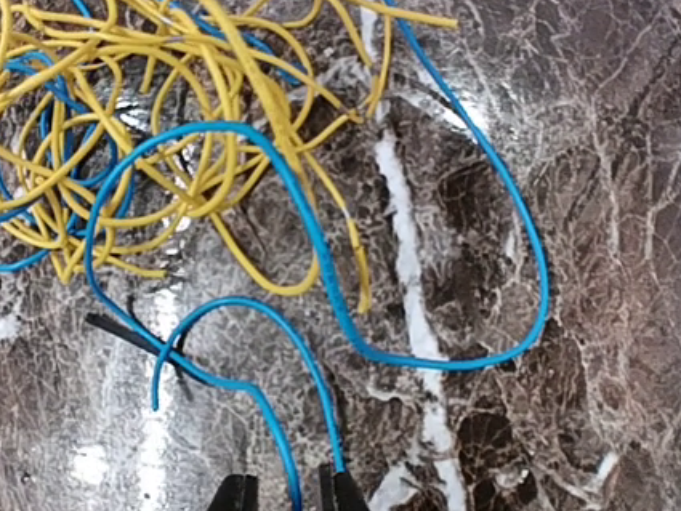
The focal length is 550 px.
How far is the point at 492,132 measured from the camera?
138 mm

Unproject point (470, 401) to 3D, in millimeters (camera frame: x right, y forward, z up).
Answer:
(32, 129, -36)

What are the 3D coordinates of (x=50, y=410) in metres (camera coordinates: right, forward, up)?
(-0.083, 0.140, -0.047)

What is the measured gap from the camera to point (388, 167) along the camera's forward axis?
139 millimetres

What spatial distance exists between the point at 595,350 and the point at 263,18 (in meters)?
0.125

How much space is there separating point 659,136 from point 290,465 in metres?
0.131

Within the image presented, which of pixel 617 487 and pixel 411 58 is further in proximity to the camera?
pixel 411 58

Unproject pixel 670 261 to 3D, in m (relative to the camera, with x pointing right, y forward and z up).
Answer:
(0.088, 0.128, -0.003)

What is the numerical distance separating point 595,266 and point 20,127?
0.572 ft

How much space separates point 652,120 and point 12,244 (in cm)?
19.2

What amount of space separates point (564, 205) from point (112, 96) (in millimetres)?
129

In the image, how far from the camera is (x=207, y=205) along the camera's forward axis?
0.445ft

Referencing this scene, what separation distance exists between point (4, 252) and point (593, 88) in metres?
0.180

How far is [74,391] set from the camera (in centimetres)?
14.0

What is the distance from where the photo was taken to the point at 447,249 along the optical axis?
0.135 m

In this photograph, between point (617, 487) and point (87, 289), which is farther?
point (87, 289)

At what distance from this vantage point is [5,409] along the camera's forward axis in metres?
0.141

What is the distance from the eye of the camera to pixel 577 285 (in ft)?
0.427

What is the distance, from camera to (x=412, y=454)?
0.129 meters

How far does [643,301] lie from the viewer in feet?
0.419
